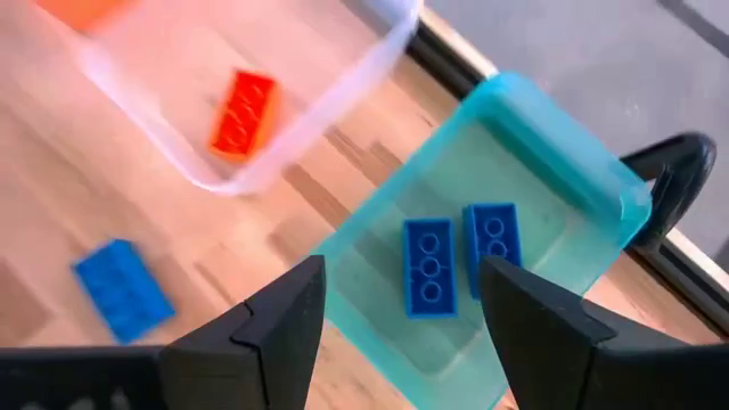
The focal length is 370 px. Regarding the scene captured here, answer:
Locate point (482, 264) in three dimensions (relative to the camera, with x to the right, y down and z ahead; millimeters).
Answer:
(30, 16, 101)

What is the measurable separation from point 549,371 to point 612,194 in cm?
21.7

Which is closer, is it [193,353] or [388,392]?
[193,353]

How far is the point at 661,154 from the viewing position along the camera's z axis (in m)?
0.287

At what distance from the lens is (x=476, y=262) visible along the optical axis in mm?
249

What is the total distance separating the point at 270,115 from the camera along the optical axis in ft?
0.898

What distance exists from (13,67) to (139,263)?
0.618ft

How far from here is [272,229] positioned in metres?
0.271

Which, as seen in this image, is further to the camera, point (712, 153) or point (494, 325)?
point (712, 153)

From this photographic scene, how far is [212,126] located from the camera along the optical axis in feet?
0.926

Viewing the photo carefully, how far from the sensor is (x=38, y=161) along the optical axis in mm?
269

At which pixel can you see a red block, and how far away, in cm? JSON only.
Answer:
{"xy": [244, 112], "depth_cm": 26.4}

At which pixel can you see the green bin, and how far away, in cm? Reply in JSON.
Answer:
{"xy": [535, 136], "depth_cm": 25.7}

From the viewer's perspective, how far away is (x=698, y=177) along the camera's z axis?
9.51 inches

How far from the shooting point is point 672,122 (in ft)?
4.095

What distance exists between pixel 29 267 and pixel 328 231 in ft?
0.690

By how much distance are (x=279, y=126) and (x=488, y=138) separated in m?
0.162

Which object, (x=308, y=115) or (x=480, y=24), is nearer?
(x=308, y=115)

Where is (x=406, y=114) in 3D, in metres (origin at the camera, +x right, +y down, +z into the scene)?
(0.027, -0.072, 0.291)
